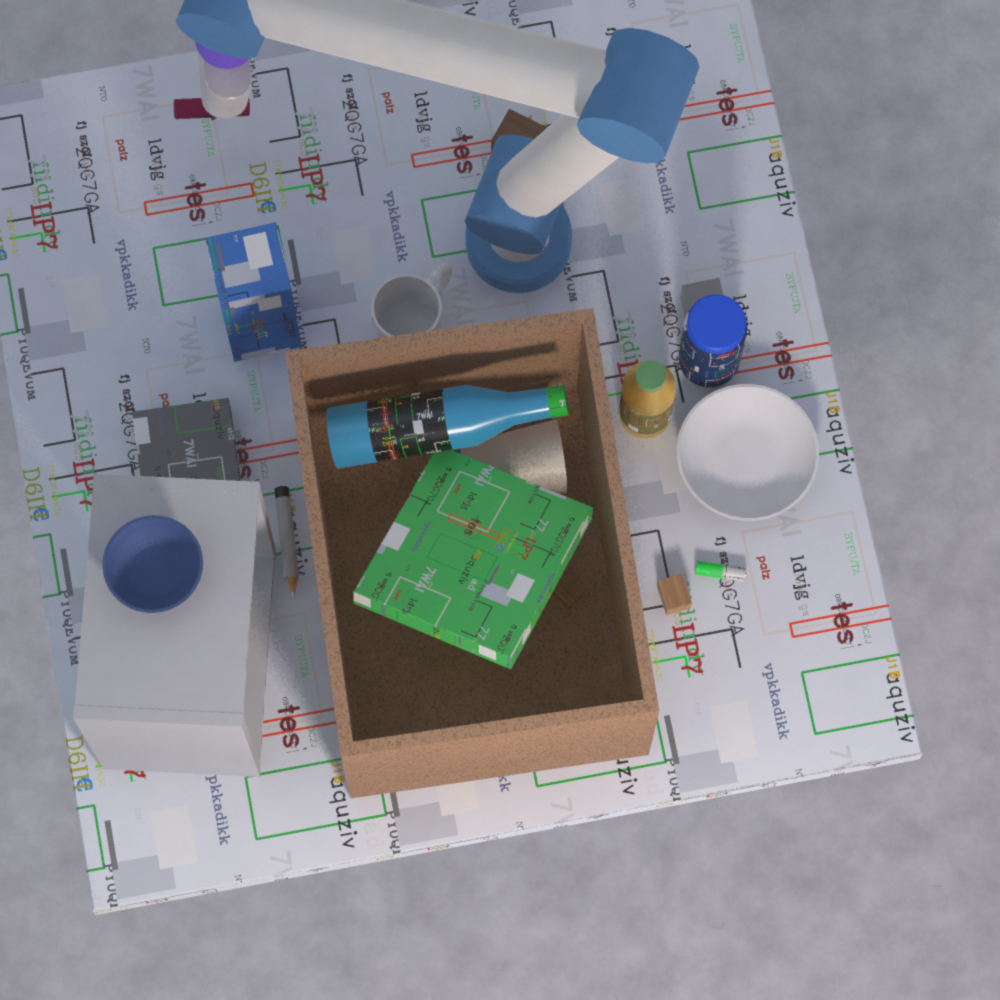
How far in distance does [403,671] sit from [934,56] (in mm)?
1352

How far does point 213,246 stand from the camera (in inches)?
130.51

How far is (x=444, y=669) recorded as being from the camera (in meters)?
3.394

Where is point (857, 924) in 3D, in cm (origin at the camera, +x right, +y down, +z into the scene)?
(42.5, 50.5, 403.0)

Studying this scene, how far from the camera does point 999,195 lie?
427.1 centimetres

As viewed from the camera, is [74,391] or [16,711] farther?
[16,711]

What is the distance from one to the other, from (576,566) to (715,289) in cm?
31.9

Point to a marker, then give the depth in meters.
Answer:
(287, 537), 3.417 meters

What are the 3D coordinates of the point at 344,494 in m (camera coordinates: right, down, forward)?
(-0.158, -0.006, 3.442)

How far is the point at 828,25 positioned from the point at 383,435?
1.310m

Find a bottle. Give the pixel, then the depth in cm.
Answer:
[433, 421], 326.0 cm

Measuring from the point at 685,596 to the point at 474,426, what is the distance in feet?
0.982

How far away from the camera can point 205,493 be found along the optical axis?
3.182 metres

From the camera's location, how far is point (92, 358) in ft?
11.424

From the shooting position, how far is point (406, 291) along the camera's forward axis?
3463 mm

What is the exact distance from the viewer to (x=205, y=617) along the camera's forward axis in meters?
3.151

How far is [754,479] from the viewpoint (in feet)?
11.305
